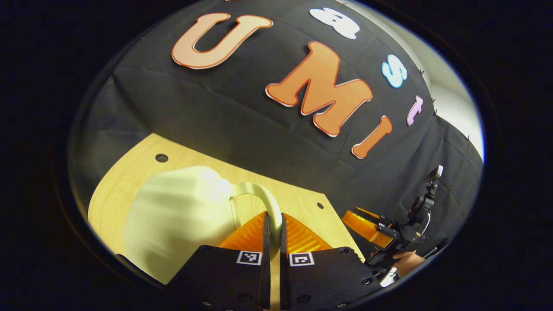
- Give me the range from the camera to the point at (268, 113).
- 42.0 centimetres
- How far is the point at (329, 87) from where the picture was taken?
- 35.6 centimetres
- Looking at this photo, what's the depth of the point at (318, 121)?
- 44.2 centimetres
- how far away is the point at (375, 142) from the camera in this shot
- 52.1 centimetres
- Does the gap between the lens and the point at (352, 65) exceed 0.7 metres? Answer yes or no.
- No
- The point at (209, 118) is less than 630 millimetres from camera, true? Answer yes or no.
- Yes
